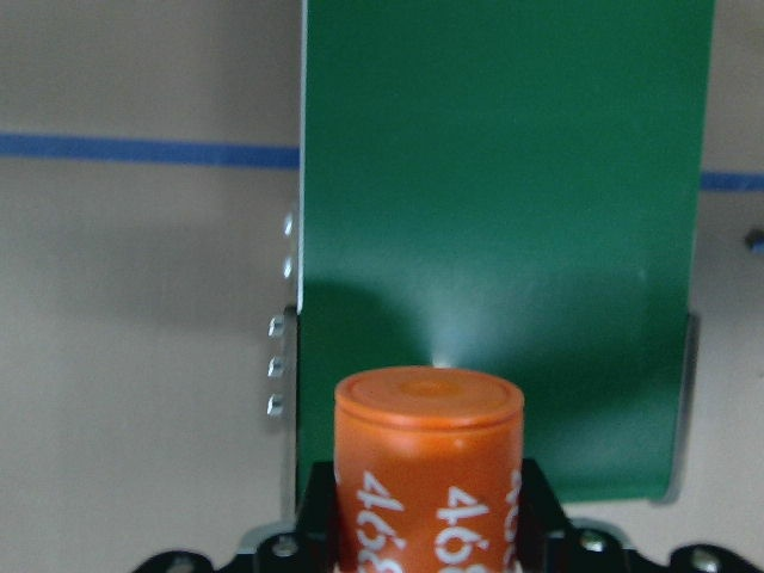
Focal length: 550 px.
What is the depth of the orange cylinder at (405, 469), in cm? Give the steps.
Actual span ~ 4.4 cm
Edges: (336, 469), (519, 469)
Span in the image = 519 - 336 = 183 px
Distance = focal length * actual span / span in the image = 550 * 4.4 / 183 = 13.2 cm
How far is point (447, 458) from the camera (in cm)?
12.1
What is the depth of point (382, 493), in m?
0.125
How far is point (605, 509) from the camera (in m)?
0.301
